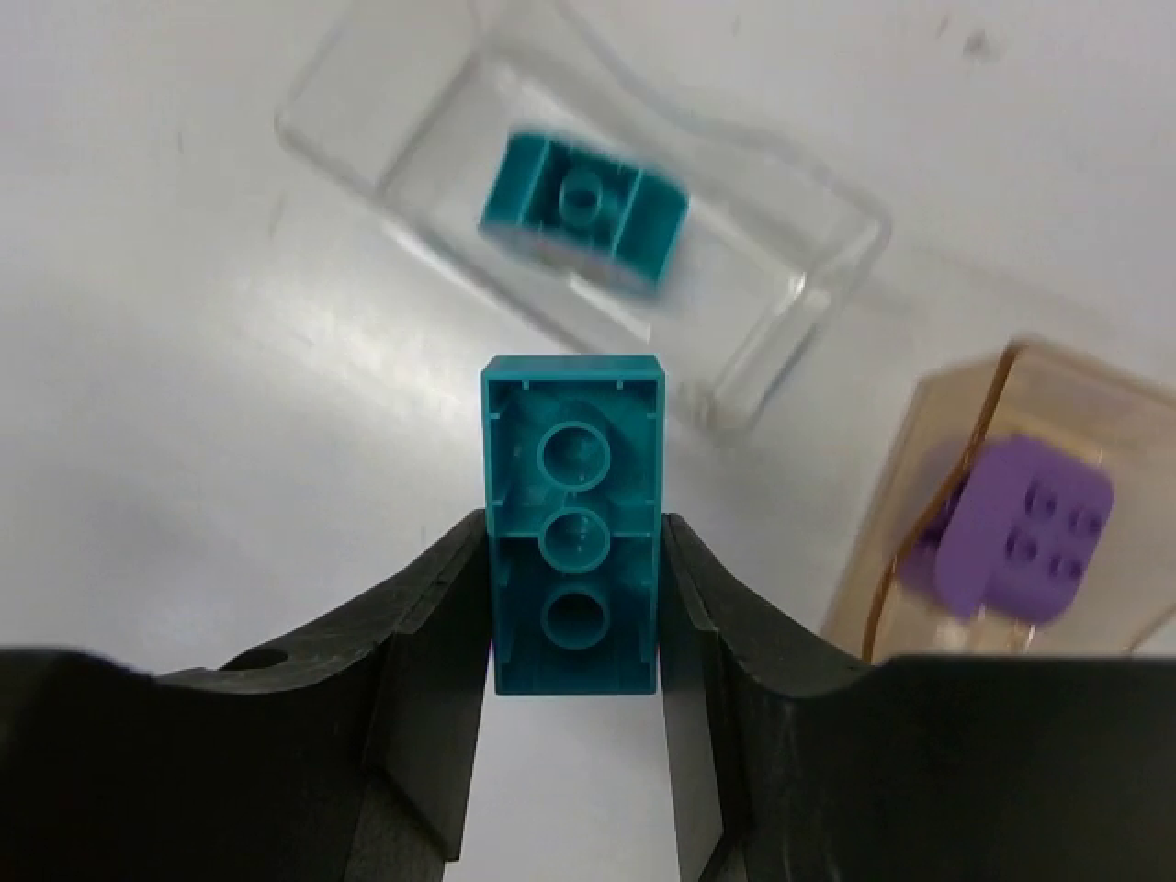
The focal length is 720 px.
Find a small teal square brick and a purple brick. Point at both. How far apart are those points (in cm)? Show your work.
Small teal square brick: at (574, 423), depth ≈ 12.0 cm
Purple brick: at (1018, 542), depth ≈ 23.1 cm
Difference across the image ≈ 14.4 cm
Depth difference = 23.1 - 12.0 = 11.1 cm
Straight-line distance = √(difference across the image² + depth difference²) = √(14.4² + 11.1²) = 18.2 cm
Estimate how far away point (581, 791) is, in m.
0.26
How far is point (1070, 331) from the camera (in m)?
0.26
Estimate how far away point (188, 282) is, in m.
0.26
